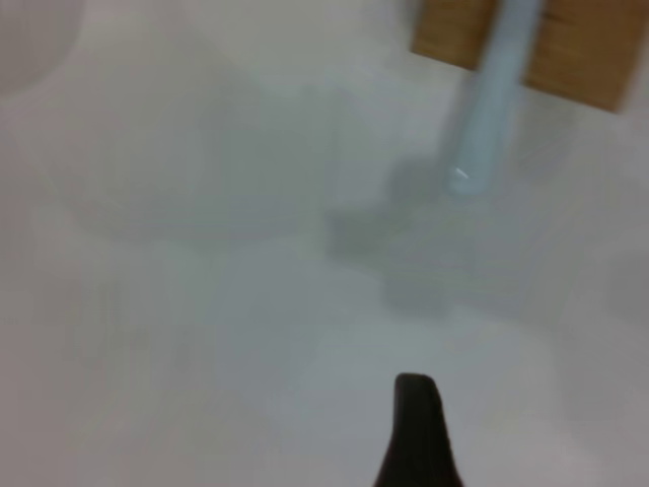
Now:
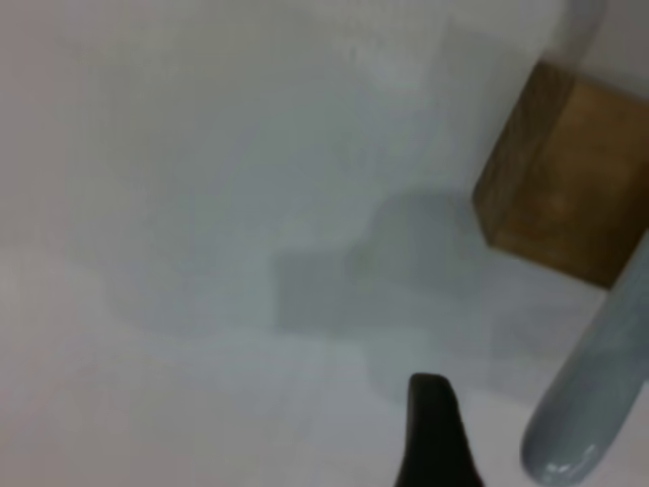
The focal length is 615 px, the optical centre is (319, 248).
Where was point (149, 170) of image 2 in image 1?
[188, 72]
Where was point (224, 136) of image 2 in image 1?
[240, 41]
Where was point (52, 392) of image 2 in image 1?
[118, 258]
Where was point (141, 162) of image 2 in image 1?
[182, 67]
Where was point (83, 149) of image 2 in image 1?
[141, 60]
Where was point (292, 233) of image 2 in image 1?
[291, 113]
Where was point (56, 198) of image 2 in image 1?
[122, 99]
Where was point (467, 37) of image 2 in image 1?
out of view
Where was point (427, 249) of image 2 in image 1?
[389, 116]
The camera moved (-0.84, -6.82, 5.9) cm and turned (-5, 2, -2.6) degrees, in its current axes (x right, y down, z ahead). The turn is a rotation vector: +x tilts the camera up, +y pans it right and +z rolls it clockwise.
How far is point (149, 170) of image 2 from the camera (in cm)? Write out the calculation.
In image 1: (188, 72)
Lens distortion: small
With the camera's turn undone = (188, 72) rotated by (5, -2, 2.6) degrees = (171, 4)
Disparity in y = 4 - 170 = -166 px
Pixels from centre = 4 - 248 = -244 px
Depth = (focal length · move down - pixels from centre · move ahead) / disparity = (615 · (-6.82) - (-244) · 5.9) / (-166) = (-4194.3 - (-1439.6)) / (-166) = -2754.7 / (-166) = 16.6 cm
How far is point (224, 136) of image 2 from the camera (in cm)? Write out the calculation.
In image 1: (240, 41)
Lens distortion: small
With the camera's turn undone = (240, 41) rotated by (5, -2, 2.6) degrees = (226, -26)
Disparity in y = -26 - 136 = -162 px
Pixels from centre = -26 - 248 = -274 px
Depth = (focal length · move down - pixels from centre · move ahead) / disparity = (615 · (-6.82) - (-274) · 5.9) / (-162) = (-4194.3 - (-1616.6)) / (-162) = -2577.7 / (-162) = 15.9 cm
